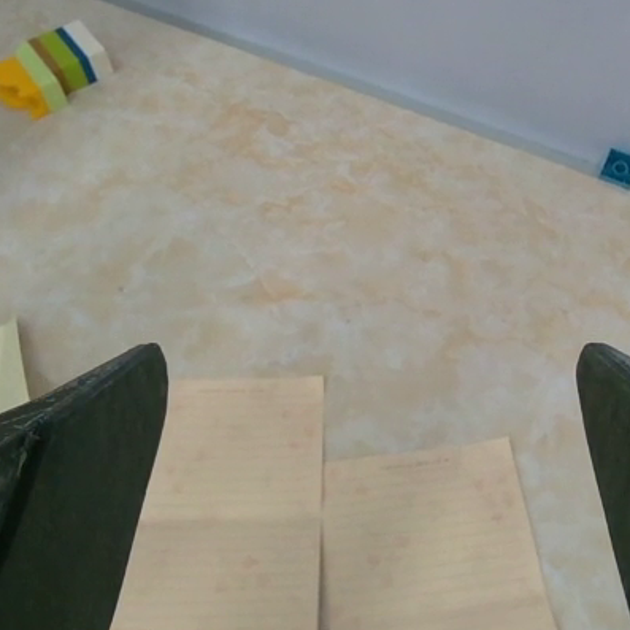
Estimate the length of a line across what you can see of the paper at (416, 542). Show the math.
Real span ~ 13.8 cm
Edge pixels: (324, 546), (532, 538)
Span in pixels = sqrt((532 - 324)**2 + (546 - 538)**2) = 208 px
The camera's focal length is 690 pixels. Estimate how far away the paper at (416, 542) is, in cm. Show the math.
Depth = focal length * real span / span in pixels = 690 * 13.8 / 208 = 45.8 cm
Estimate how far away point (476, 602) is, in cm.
43.4
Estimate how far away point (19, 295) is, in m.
0.56
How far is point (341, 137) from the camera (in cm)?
67.3
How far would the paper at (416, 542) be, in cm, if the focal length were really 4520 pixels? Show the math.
Depth = focal length * real span / span in pixels = 4520 * 13.8 / 208 = 299.9 cm
